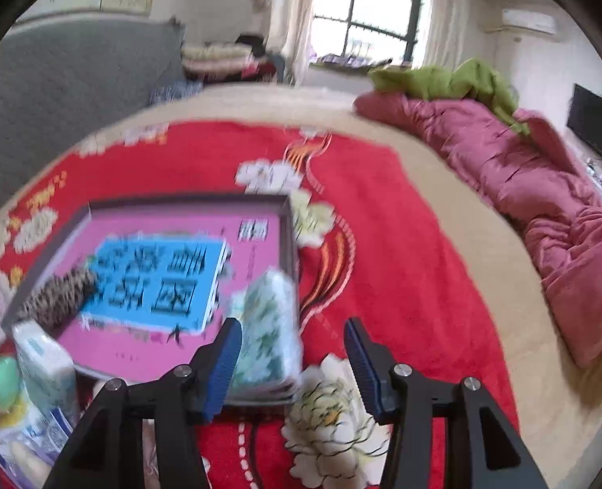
[request] please estimate depth for the surface at [338, 259]
[reply] Approximately 24.7 cm.
[request] please estimate depth for the surface at [334, 330]
[reply] Approximately 18.7 cm.
[request] please estimate depth for the surface at [110, 293]
[reply] Approximately 18.1 cm.
[request] please estimate depth for the surface at [146, 390]
[reply] Approximately 6.0 cm.
